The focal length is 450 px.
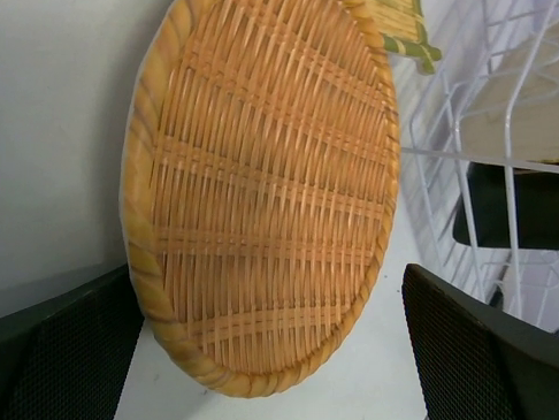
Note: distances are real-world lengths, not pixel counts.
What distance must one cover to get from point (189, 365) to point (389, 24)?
0.204 m

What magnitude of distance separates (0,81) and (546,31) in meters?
0.402

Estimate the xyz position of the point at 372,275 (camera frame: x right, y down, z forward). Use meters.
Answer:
(0.050, 0.036, 0.243)

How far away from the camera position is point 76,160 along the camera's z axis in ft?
0.411

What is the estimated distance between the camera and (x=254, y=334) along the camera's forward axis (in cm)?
17.8

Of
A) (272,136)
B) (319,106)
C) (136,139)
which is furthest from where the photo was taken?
(319,106)

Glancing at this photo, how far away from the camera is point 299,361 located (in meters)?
0.199

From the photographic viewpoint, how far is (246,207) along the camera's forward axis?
0.172 meters

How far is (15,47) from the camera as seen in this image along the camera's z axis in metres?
0.110

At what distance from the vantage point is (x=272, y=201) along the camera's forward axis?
18.5 centimetres

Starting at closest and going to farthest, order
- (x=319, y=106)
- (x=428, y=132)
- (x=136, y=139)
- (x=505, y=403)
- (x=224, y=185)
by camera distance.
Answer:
(x=505, y=403) < (x=136, y=139) < (x=224, y=185) < (x=319, y=106) < (x=428, y=132)

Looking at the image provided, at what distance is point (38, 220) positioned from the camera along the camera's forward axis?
0.390ft

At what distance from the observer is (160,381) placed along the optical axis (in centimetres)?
15.9

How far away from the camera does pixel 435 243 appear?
38.0cm

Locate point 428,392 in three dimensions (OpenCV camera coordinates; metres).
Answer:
(0.040, 0.050, 0.120)

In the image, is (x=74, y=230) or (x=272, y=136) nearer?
(x=74, y=230)

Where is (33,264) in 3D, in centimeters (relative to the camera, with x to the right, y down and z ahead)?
(-6.5, 1.4, 11.9)

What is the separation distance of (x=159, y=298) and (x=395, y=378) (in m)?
0.279

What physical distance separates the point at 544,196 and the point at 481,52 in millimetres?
220

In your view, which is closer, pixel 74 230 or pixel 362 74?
pixel 74 230

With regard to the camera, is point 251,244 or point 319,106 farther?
point 319,106

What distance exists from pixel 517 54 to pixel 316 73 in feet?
0.883

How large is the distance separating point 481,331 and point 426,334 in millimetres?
35
